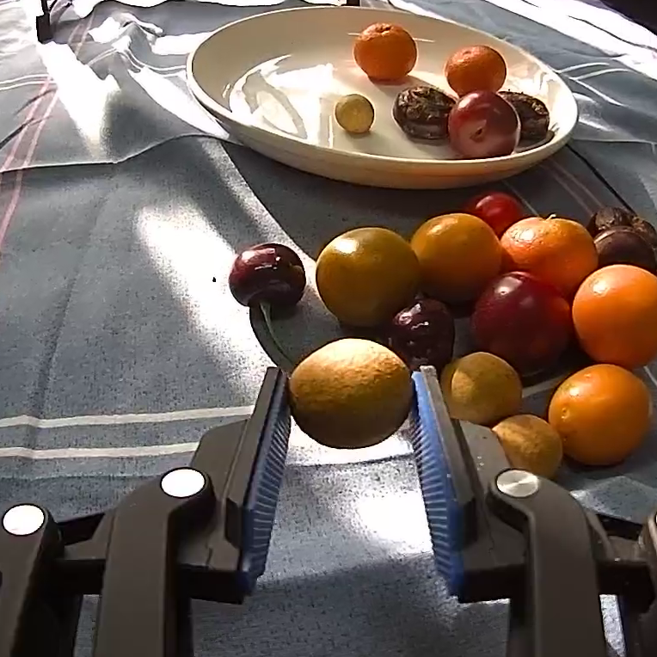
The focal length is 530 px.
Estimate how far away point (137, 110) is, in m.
0.295
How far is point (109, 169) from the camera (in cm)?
27.1
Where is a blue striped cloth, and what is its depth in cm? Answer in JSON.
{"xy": [10, 292], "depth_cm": 19.9}
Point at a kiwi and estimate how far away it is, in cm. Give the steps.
Pixel: (350, 393)
Opposite edges: (345, 339), (358, 448)
Apparent size = sqrt((358 - 345)^2 + (448 - 339)^2) = 110 px
Real size: about 2.5 cm
Distance = focal length * real size / apparent size = 530 * 2.5 / 110 = 12.0 cm
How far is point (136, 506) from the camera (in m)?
0.072
